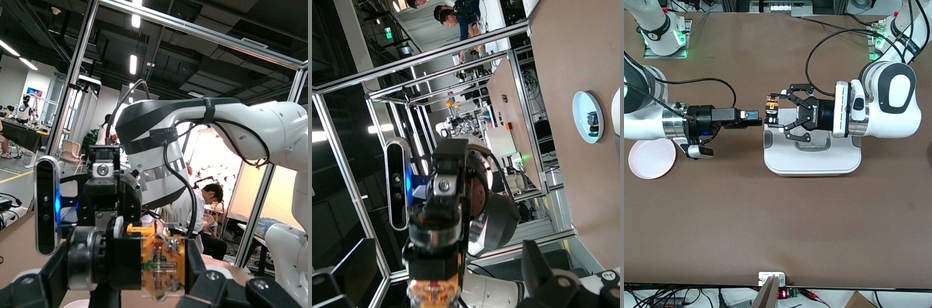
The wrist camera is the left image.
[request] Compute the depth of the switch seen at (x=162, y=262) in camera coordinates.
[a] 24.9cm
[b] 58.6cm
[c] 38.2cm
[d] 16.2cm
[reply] d
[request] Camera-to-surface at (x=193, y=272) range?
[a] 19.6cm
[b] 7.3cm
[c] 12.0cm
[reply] c
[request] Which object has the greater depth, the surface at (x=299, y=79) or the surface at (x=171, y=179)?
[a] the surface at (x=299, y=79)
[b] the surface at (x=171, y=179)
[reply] a
